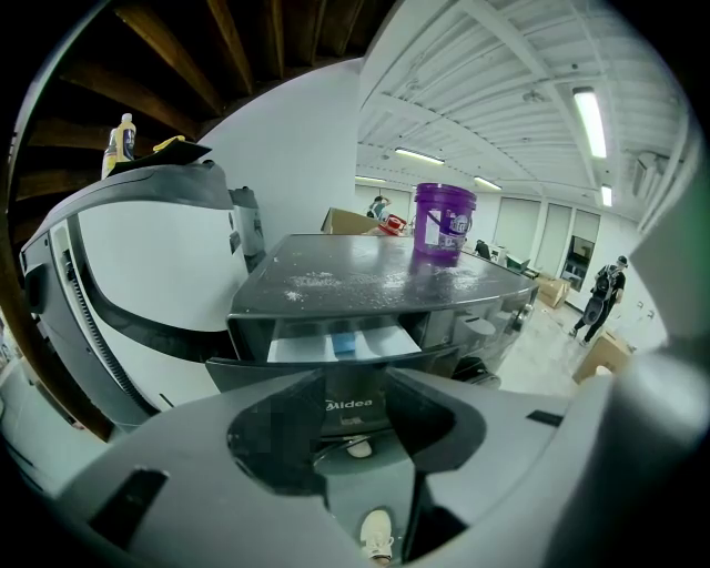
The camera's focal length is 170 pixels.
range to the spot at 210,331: 30.8cm
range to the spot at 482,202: 439.3cm
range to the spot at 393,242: 57.9cm
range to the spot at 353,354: 17.7cm
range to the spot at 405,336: 19.8cm
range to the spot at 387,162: 423.3cm
